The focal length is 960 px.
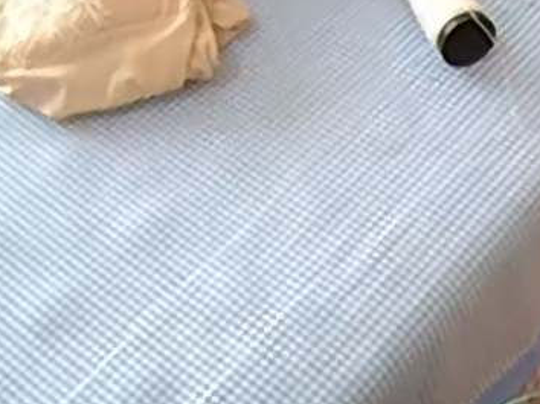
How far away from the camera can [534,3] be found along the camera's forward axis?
23.79 inches

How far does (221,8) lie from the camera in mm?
612

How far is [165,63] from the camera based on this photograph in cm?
57.5

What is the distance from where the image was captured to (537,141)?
0.551m

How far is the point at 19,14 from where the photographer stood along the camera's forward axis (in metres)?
0.605

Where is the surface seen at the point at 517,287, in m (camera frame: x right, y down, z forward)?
(0.144, 0.050, 0.546)

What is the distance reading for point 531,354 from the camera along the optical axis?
0.586 m

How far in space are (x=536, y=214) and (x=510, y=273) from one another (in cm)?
3.7

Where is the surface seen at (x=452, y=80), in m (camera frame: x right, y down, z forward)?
(0.112, -0.075, 0.583)

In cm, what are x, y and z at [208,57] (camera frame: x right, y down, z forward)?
(-3.7, -8.7, 58.3)

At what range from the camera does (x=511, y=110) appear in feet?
1.846

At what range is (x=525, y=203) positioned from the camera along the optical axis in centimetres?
53.6

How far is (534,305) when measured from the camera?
0.568 meters
